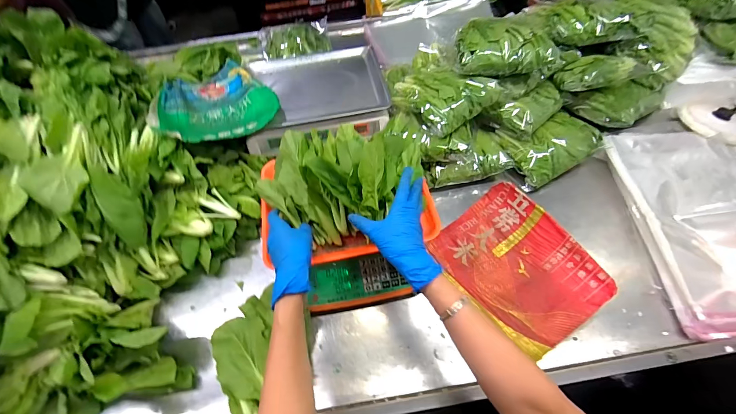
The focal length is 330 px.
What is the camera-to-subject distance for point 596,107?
79.4 cm

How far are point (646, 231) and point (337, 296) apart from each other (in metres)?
0.62

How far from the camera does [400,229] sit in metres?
0.46

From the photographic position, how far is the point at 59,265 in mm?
527

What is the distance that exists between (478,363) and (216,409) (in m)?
0.55

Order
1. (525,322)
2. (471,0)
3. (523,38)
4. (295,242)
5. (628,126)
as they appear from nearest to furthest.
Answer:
(295,242), (525,322), (523,38), (628,126), (471,0)

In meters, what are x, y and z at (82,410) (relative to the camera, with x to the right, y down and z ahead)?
(-0.469, 0.333, 0.536)

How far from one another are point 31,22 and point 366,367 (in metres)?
0.95

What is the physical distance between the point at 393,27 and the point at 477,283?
0.89 m

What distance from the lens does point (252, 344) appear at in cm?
53.6

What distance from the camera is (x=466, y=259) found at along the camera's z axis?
645 millimetres

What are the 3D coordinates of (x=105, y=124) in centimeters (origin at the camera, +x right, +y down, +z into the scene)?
(-48.2, -15.2, 60.1)

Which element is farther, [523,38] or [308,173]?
[523,38]

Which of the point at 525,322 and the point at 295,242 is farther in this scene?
the point at 525,322

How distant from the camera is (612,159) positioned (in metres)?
0.74

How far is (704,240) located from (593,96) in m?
0.39

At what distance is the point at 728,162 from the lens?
29.23 inches

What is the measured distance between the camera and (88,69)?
0.64 meters

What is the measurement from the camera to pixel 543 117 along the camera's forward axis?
28.92 inches

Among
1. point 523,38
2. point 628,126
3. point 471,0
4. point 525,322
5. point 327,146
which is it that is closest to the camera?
point 327,146

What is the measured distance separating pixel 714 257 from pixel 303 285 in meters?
0.77

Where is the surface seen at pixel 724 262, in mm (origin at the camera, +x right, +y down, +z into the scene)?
(675, 106, 620)

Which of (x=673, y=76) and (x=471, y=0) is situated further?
(x=471, y=0)
